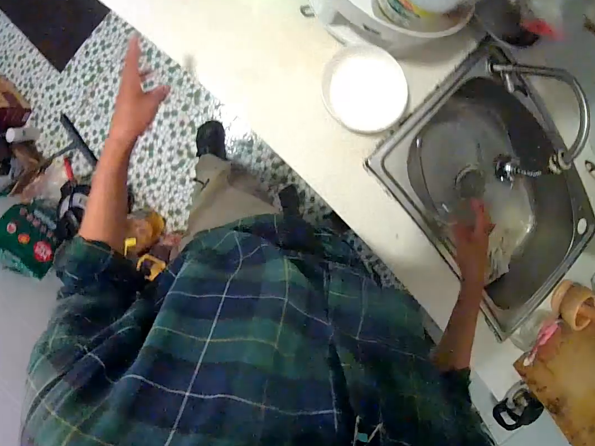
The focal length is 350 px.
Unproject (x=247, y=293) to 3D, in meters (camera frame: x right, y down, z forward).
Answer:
(-0.041, 0.059, 0.283)

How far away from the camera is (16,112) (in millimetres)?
1043

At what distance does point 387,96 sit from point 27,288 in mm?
1037

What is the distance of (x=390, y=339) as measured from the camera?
0.301 metres

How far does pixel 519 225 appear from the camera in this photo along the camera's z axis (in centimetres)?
80.1

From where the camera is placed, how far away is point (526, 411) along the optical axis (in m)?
0.654

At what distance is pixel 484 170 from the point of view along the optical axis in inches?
30.77

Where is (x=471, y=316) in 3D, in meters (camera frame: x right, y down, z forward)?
(0.282, 0.145, 0.486)

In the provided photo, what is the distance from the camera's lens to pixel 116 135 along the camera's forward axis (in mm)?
366

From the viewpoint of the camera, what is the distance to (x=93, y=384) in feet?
0.574

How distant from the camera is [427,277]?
2.101ft

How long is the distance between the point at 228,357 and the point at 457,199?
76.1 cm

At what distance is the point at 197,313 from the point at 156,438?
0.113m

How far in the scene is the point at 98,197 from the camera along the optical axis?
359mm

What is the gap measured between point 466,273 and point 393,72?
337 millimetres

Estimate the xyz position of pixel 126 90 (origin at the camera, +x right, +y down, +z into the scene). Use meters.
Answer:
(-0.211, -0.170, 0.372)
